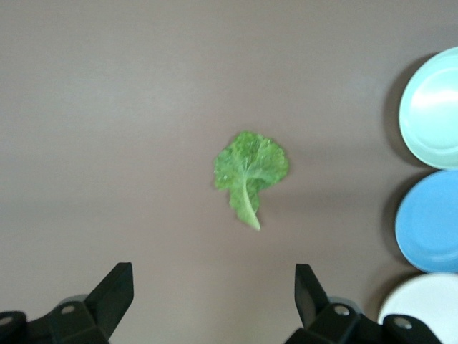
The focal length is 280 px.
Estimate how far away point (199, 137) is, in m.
0.494
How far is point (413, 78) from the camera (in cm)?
44.8
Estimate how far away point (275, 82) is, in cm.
47.5
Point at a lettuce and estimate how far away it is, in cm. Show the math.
Position in the image: (253, 163)
Edges: (231, 206), (265, 137)
Span in pixels = sqrt((265 - 231)^2 + (206 - 137)^2) = 77 px
Physical span ≈ 14.0 cm
Depth = focal length * physical span / span in pixels = 280 * 14.0 / 77 = 50.9 cm
